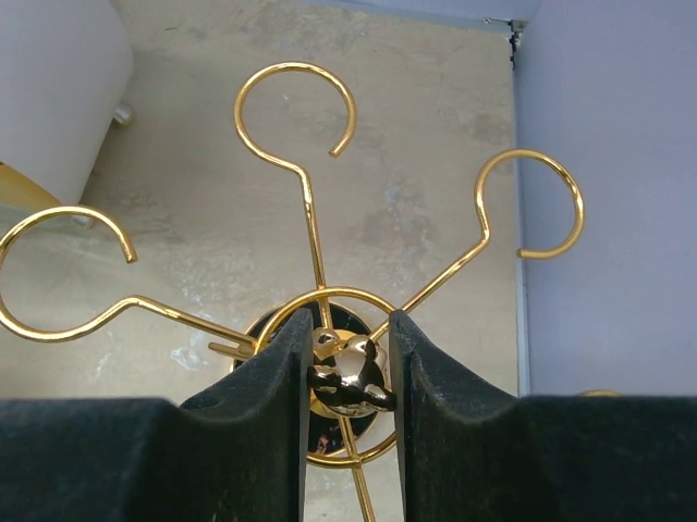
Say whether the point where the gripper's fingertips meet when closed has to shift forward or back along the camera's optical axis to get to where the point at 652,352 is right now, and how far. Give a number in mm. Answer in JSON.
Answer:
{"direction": "forward", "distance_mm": 190}

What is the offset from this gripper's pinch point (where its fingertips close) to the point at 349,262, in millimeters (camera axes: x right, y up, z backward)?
(-6, 20, -327)

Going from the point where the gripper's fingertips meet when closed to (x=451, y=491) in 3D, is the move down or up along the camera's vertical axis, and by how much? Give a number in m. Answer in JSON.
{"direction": "down", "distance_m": 0.018}

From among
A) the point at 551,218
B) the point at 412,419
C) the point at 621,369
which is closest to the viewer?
the point at 412,419

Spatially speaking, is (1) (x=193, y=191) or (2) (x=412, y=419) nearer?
(2) (x=412, y=419)

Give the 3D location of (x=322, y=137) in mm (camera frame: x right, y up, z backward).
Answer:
(-39, 154, -508)

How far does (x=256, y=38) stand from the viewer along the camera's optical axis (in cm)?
52.7

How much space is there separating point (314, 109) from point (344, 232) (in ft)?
0.52

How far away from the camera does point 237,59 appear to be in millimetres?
518

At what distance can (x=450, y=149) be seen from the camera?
52.5 cm

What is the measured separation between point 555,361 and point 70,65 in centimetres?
51.9

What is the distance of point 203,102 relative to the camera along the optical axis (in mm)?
499

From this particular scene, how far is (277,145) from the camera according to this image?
49.8 centimetres

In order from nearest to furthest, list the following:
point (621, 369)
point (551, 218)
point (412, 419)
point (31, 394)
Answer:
1. point (412, 419)
2. point (621, 369)
3. point (31, 394)
4. point (551, 218)

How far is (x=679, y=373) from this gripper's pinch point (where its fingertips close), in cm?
30.1

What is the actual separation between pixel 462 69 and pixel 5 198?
513mm

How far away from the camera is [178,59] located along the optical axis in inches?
20.00

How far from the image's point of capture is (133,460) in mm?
34

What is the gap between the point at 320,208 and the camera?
487mm

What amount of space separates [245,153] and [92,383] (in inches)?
11.38

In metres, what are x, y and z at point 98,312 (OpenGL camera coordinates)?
(-0.263, -0.047, -0.432)

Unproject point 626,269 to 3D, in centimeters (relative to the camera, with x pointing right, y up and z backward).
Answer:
(24.0, -0.2, -37.5)

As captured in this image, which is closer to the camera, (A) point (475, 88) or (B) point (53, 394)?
(B) point (53, 394)

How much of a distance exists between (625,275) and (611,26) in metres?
0.26

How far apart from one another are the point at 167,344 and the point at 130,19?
397 mm

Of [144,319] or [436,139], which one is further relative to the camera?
[436,139]

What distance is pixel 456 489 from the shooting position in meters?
0.06
